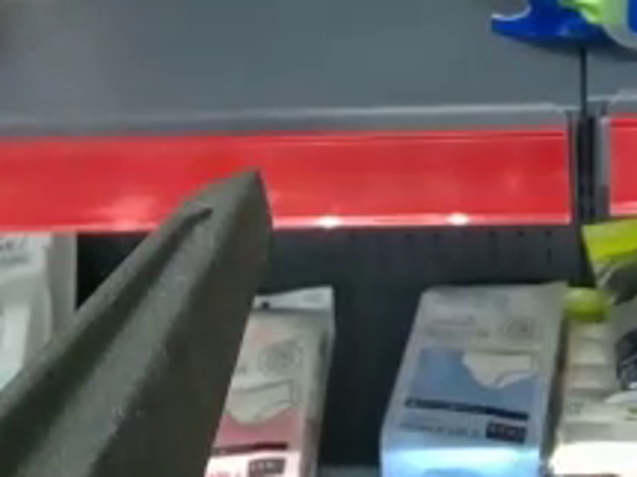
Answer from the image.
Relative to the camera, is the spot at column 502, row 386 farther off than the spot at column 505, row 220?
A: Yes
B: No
A
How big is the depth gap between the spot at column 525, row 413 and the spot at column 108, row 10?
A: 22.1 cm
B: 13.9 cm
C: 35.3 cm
A
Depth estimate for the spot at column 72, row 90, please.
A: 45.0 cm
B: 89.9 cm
A
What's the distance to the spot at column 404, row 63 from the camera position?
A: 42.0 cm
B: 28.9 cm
A
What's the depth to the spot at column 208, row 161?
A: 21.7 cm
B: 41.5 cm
B
